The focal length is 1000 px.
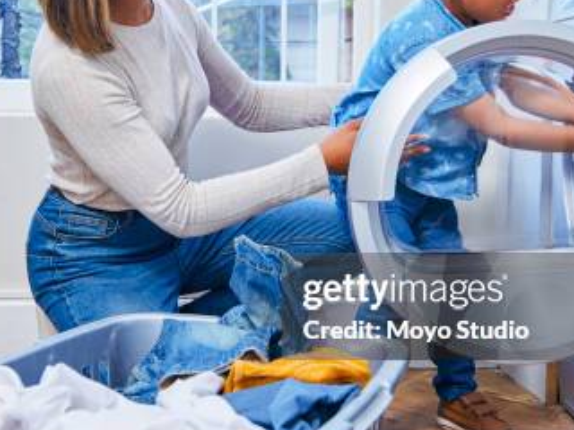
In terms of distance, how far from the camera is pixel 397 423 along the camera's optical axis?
1.96 m

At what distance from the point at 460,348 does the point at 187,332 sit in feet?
1.53

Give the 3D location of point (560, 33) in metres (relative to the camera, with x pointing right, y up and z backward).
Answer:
(0.38, 0.26, -1.44)

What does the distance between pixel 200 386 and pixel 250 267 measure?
26 centimetres

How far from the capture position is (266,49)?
2403mm

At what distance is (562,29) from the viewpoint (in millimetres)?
1445

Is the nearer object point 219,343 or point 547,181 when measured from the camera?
point 219,343

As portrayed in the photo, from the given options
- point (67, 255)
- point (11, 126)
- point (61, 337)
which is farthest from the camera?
point (11, 126)

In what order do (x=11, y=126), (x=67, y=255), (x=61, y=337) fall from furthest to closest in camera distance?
(x=11, y=126), (x=67, y=255), (x=61, y=337)

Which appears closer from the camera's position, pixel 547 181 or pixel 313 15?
pixel 547 181

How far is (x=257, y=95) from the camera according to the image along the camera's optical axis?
1.94 m

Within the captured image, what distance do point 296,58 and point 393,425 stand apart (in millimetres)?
932

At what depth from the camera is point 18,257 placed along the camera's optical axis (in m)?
2.21

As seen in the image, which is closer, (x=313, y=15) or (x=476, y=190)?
(x=476, y=190)

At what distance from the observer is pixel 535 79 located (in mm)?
1530

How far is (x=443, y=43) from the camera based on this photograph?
144 cm

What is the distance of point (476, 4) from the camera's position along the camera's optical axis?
167cm

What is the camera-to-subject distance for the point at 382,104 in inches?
57.1

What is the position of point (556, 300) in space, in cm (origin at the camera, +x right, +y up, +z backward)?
(41, -13, -158)

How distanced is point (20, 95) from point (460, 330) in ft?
4.01

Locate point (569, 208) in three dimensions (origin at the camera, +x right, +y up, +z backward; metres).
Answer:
(0.46, 0.01, -1.71)

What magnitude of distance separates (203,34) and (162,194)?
0.48m

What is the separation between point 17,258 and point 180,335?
0.95m
